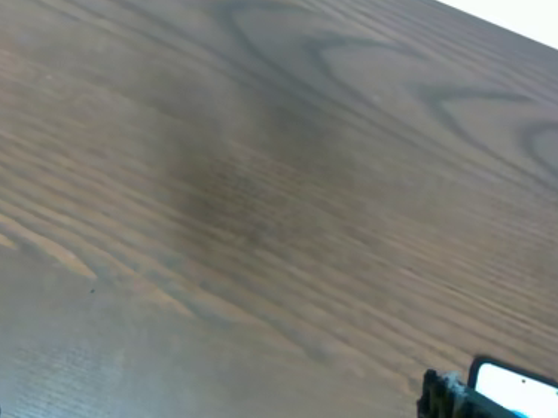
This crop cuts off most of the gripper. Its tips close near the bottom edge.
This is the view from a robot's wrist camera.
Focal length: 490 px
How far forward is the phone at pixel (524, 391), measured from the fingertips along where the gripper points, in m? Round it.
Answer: 0.20 m ahead.
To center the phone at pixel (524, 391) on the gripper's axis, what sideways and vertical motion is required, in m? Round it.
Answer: Move 0.23 m to the right and 0.19 m down.
